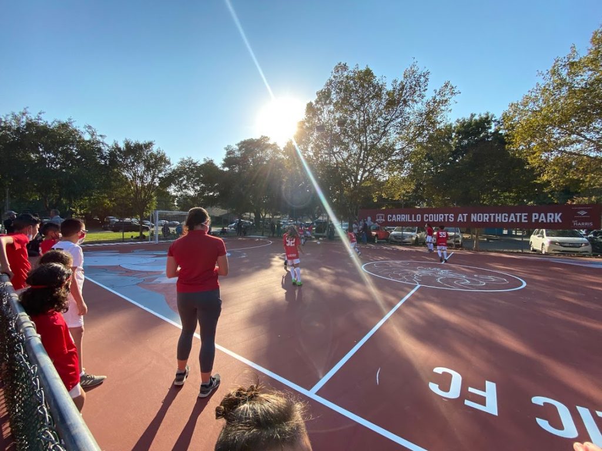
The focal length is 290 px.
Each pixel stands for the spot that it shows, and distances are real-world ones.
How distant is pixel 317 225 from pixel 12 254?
33.7 metres

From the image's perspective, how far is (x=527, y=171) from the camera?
23484 millimetres

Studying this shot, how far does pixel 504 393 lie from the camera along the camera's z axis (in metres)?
3.35

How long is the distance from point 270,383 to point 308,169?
23790 mm

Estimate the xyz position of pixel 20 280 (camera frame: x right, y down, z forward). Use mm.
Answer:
(-3819, 756, 3953)

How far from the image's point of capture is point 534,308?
6.66m

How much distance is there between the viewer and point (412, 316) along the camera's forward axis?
5.93 m

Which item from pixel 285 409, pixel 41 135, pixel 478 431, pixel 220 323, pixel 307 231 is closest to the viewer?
pixel 285 409

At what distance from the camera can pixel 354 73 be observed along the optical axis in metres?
23.2

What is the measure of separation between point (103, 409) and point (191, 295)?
1.51 m

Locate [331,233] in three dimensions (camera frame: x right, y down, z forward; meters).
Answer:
(2.88, 0.75, 27.61)

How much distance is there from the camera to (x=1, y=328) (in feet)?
9.25

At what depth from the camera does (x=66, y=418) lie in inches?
41.4

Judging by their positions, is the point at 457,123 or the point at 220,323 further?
the point at 457,123

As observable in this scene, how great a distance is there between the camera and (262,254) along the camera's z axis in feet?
51.7

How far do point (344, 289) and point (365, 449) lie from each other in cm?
561

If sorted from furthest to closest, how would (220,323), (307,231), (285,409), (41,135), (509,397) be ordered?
(307,231)
(41,135)
(220,323)
(509,397)
(285,409)

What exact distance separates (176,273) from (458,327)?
495 centimetres

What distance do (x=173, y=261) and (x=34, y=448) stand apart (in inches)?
78.0

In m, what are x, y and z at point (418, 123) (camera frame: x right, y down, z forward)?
(9.58, -8.33, 23.61)

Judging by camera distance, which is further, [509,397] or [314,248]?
[314,248]

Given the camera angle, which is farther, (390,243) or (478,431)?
(390,243)

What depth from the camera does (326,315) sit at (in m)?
5.92
